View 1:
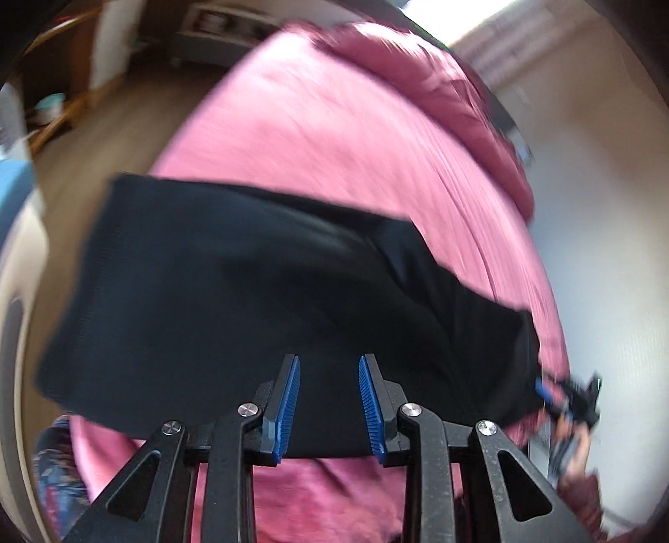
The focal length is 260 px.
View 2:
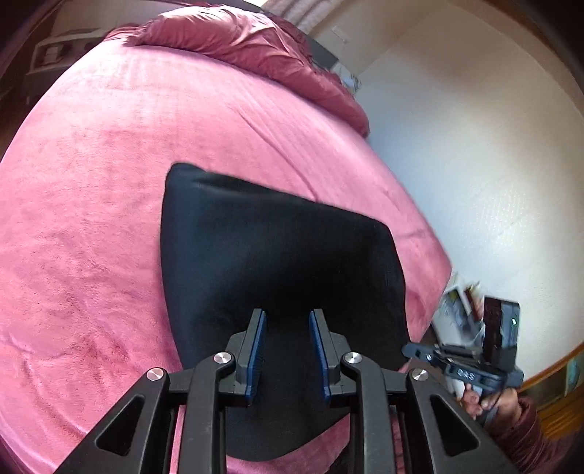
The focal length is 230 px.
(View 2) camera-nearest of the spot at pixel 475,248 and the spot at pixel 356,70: The spot at pixel 475,248
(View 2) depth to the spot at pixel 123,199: 0.190m
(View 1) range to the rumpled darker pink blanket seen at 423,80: 0.729m
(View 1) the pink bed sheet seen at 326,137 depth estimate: 0.344m
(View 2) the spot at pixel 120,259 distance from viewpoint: 0.164m
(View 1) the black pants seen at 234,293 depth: 0.187m
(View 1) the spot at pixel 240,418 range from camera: 0.070m
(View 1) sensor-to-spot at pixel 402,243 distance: 0.301m
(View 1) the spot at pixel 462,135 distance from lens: 0.914m
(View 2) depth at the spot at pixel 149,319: 0.158m
